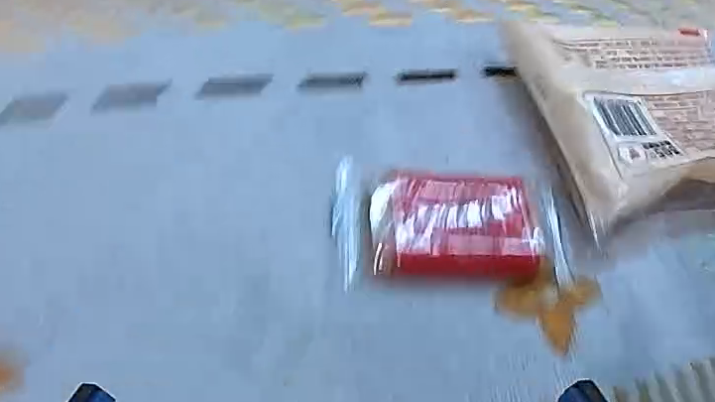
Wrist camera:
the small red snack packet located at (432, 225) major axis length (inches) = 2.4
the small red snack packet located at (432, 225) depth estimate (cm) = 19.6
